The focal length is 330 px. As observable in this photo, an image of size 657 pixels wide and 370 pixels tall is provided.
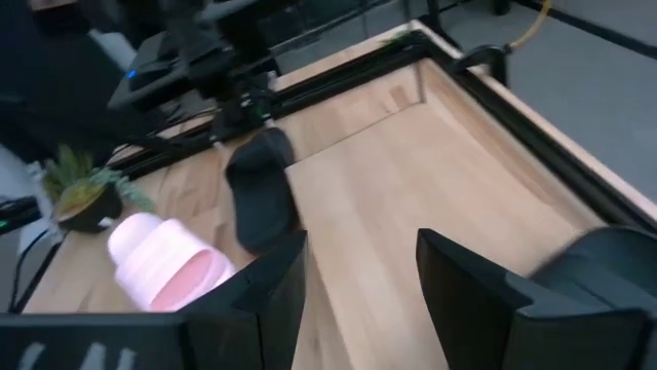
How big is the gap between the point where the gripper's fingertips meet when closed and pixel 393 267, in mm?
185

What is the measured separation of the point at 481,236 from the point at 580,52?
6.997 feet

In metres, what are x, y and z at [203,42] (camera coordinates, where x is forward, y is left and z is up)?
(0.523, 0.208, 0.226)

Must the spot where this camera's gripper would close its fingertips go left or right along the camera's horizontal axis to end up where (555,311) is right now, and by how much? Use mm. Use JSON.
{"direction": "right", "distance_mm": 29}

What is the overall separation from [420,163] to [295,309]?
294 mm

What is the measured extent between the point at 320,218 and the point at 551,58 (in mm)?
2117

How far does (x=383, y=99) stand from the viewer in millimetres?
553

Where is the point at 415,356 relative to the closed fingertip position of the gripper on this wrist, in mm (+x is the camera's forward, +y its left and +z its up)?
(121, -45, -100)

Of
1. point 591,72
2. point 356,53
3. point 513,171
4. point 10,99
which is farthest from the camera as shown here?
point 591,72

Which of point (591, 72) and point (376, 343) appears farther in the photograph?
point (591, 72)

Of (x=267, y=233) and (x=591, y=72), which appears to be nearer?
(x=267, y=233)

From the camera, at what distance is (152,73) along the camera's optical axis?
85.1 cm

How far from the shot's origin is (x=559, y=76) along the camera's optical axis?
1.753m

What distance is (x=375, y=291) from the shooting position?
0.274 m

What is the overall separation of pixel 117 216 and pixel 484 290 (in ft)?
2.097

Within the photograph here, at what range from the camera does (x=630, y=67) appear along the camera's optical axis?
1629 mm

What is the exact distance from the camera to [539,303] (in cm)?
6.1

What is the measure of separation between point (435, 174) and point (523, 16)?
2.527m

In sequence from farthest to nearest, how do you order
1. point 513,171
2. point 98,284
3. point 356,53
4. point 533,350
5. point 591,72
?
point 591,72, point 356,53, point 98,284, point 513,171, point 533,350

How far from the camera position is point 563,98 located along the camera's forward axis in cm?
164.3

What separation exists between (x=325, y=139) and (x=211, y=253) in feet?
0.798

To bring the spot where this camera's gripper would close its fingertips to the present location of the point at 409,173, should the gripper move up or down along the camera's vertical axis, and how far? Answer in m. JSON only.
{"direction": "up", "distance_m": 0.032}

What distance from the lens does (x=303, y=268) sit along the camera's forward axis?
0.095 m

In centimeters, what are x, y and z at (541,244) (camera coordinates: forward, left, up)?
(25.4, -15.8, -4.5)

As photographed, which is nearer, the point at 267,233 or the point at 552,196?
the point at 552,196

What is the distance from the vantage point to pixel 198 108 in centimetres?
80.0

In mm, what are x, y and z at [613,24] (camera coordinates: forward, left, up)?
(1894, -1593, 925)
